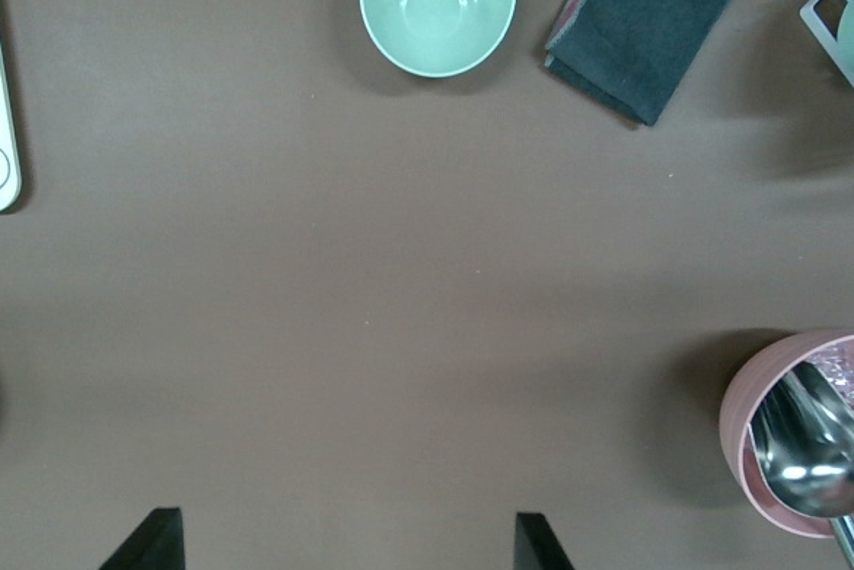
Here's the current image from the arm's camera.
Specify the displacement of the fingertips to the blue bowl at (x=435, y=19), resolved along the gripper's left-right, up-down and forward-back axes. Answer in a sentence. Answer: It's 2.0 inches right, 10.9 inches up and 13.7 inches forward.
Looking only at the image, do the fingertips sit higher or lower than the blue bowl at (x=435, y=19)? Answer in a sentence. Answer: In the image, the fingertips appear lower than the blue bowl at (x=435, y=19).
